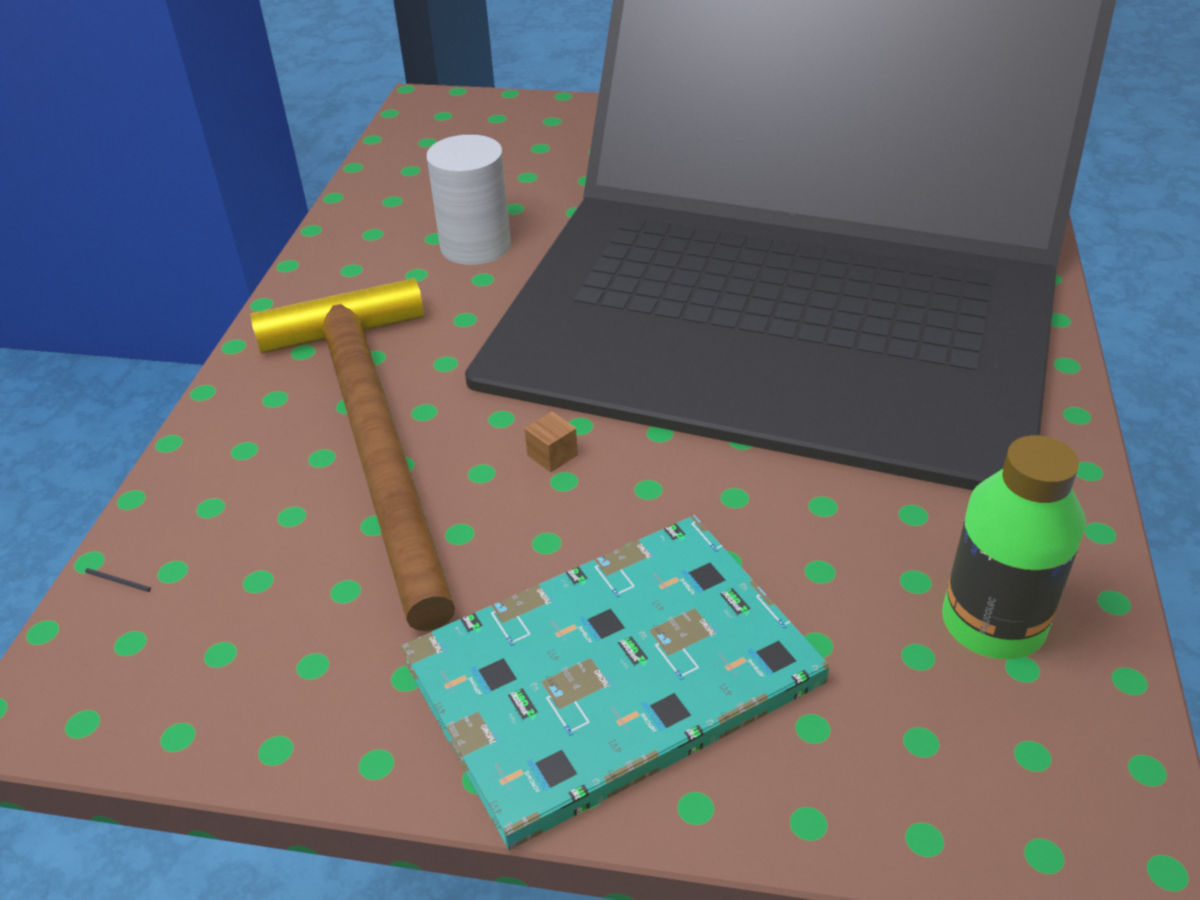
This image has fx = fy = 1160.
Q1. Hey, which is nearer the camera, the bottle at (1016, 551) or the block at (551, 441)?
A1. The bottle.

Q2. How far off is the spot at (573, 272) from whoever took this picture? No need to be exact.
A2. 805 mm.

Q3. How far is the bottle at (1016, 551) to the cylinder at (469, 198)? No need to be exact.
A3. 456 mm.

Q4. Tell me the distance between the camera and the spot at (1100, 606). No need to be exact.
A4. 585 mm.

